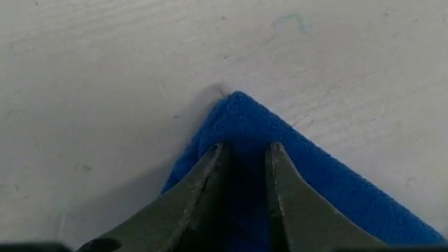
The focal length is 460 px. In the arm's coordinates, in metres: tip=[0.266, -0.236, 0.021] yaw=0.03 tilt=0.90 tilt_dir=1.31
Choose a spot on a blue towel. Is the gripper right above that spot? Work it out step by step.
Blue towel: at (239, 121)
Spot straight below the gripper: (241, 147)
Error right in the image: about 0.000 m
Error up in the image: about 0.009 m
Image right, in the arm's axes = (cos(yaw), sin(yaw)) = (cos(0.03), sin(0.03)) = (1.000, 0.030)
Image up, in the arm's axes = (-sin(yaw), cos(yaw)) = (-0.030, 1.000)
Move = error right * image right + error up * image up = 0.000 * (1.000, 0.030) + 0.009 * (-0.030, 1.000) = (0.000, 0.009) m
Target = tip + move = (0.266, -0.236) + (0.000, 0.009) = (0.266, -0.227) m
Distance to move = sqrt(0.000^2 + 0.009^2) = 0.009 m
Lined up (within 0.02 m)? 0.009 < 0.02, so yes
